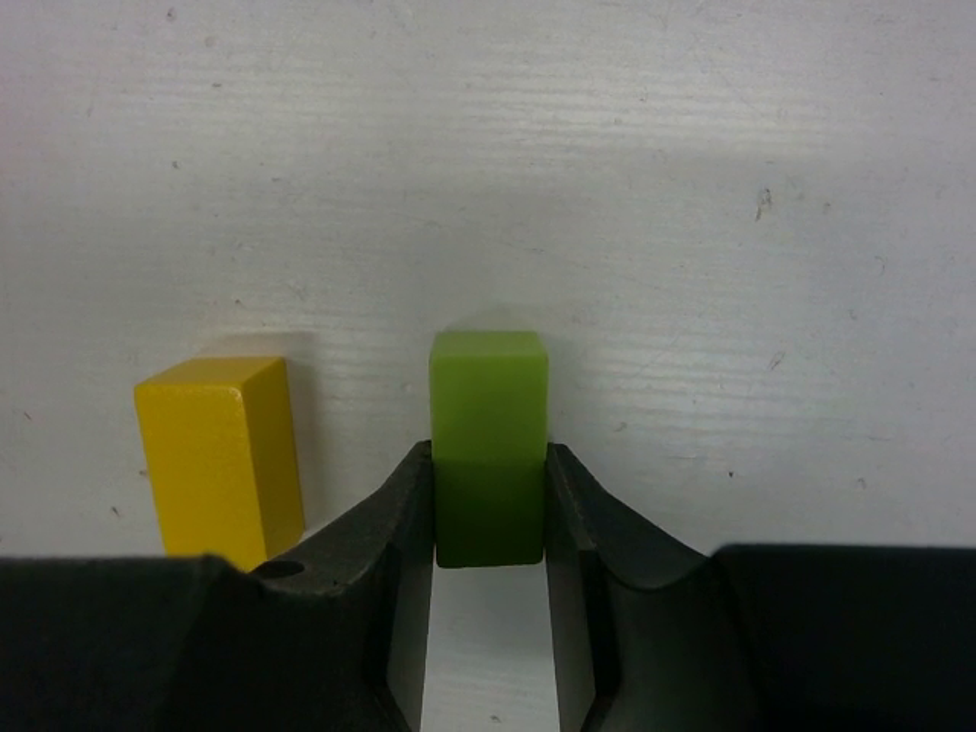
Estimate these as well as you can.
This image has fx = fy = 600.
Query: The green block at [490, 377] is the target. Which way does the short yellow block at [215, 415] have to move in the image to reach it, right or left?
Result: right
Query: Is the green block at [490, 377] narrow enough relative to a 0.01 metres gripper opening?
Result: no
